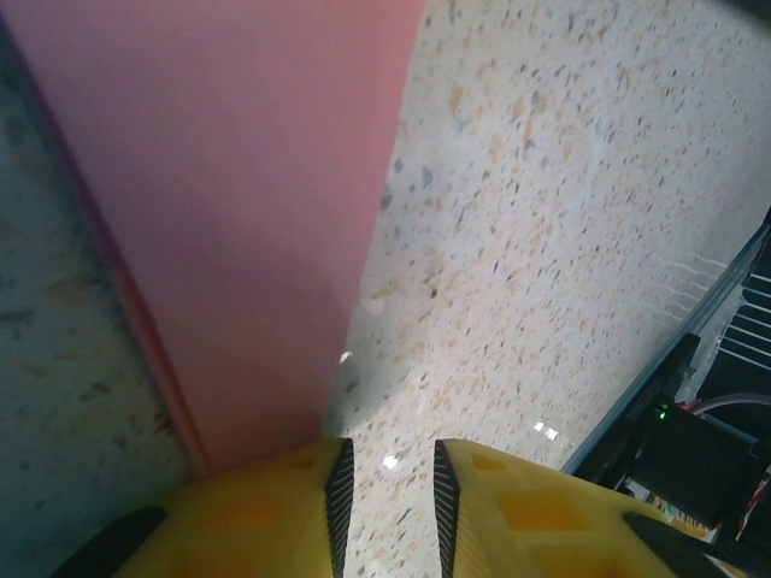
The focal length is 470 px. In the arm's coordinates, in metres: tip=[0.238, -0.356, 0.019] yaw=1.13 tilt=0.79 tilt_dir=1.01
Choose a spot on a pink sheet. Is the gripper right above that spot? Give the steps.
Pink sheet: pixel (225, 127)
Going straight down, the gripper lands at: (360, 433)
Error right in the picture: about -0.018 m
Error up in the picture: about 0.066 m
Picture right, in the arm's axes = (cos(yaw), sin(yaw)) = (cos(1.13), sin(1.13)) = (0.427, 0.904)
Picture up, in the arm's axes = (-sin(yaw), cos(yaw)) = (-0.904, 0.427)
Move = error right * picture right + error up * picture up = -0.018 * (0.427, 0.904) + 0.066 * (-0.904, 0.427) = (-0.067, 0.012) m
Target = tip + move = (0.238, -0.356) + (-0.067, 0.012) = (0.171, -0.344) m
Length of the move = sqrt((-0.067)^2 + 0.012^2) = 0.068 m
Lined up (within 0.02 m)? 0.068 >= 0.02, so no
